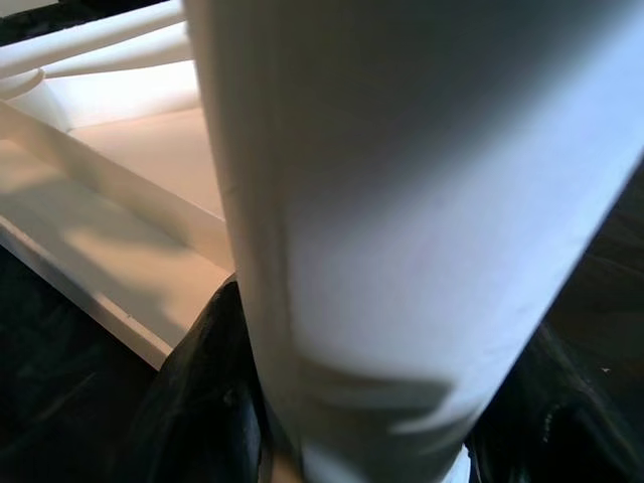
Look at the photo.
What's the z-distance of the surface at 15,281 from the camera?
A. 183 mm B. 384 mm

A

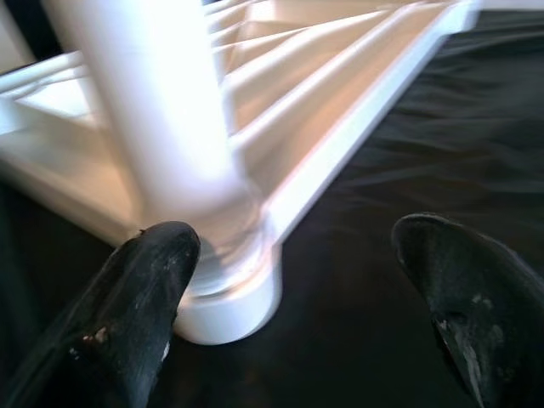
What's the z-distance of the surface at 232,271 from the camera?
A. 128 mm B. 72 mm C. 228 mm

A

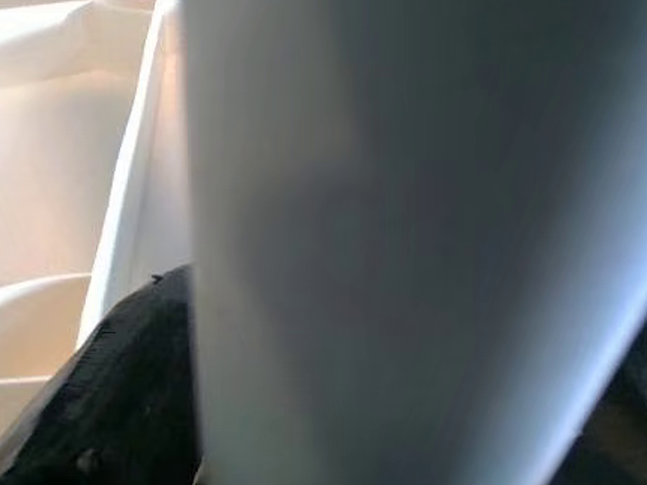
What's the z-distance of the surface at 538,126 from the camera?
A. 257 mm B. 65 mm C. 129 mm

B

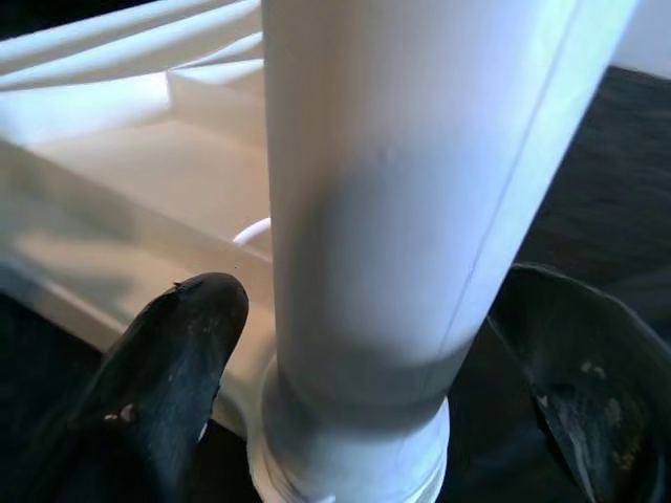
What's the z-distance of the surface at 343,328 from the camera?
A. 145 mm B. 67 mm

B

